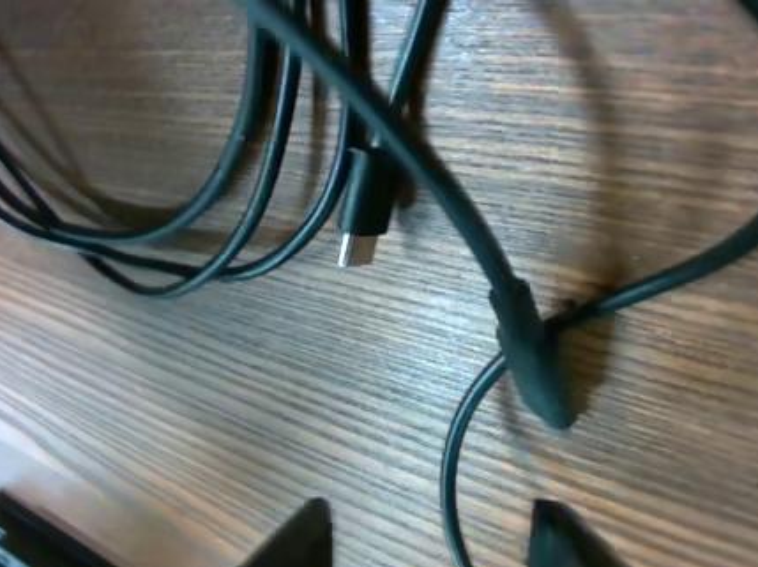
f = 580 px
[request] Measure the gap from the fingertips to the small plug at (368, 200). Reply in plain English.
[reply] Around 5.8 centimetres to the small plug at (368, 200).
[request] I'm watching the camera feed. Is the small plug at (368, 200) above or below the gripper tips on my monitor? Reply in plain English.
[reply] In the photo, the small plug at (368, 200) is above the gripper tips.
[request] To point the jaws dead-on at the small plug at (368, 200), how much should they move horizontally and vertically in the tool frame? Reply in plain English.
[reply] It's 1.3 centimetres to the left and 4.7 centimetres up in the gripper's frame.
